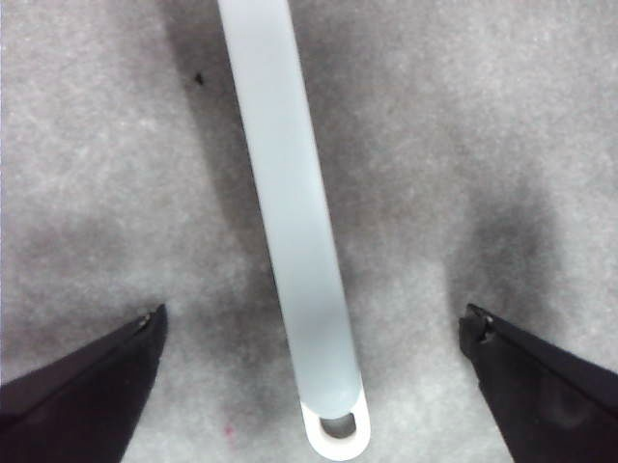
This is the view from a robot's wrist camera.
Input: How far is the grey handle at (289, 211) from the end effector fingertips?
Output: 35 millimetres
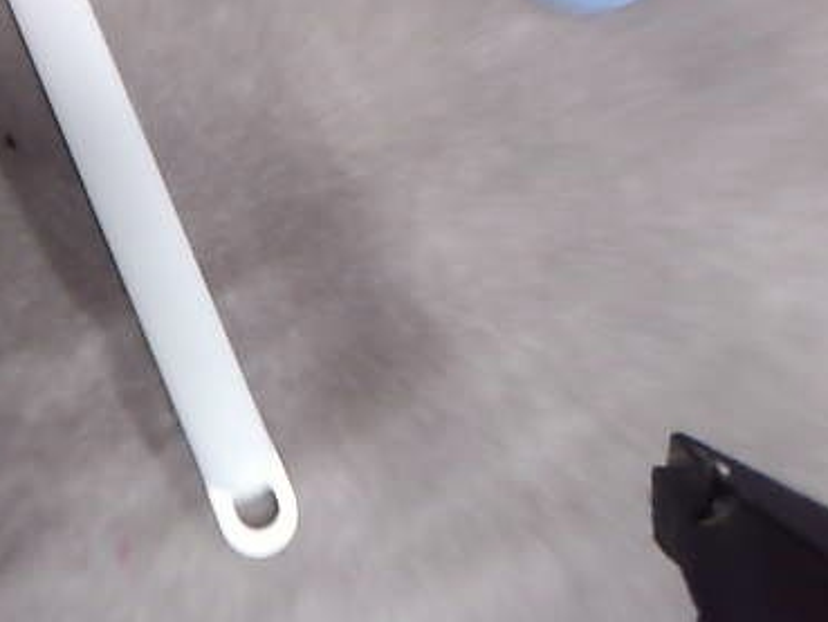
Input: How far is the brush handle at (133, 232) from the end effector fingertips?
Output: 130 millimetres
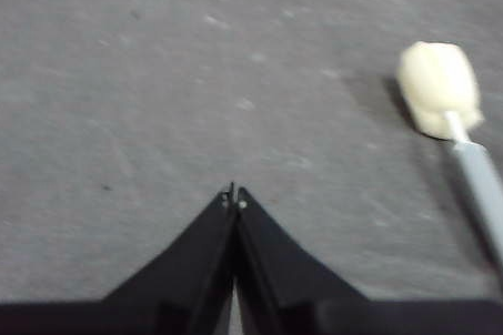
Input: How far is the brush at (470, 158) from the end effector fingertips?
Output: 273 millimetres
